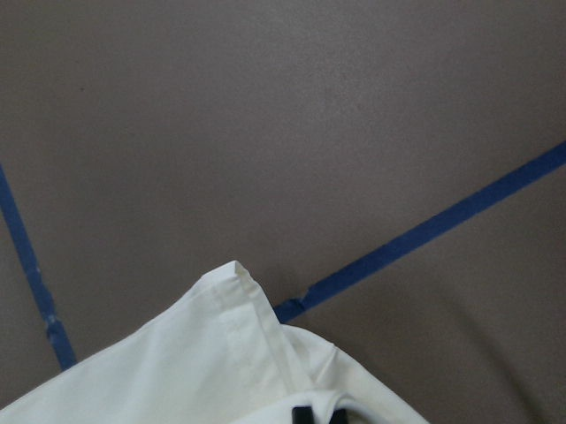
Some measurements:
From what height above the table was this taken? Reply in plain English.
It's 21.9 cm up.

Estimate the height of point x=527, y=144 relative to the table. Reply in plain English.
Its height is 0.0 cm.

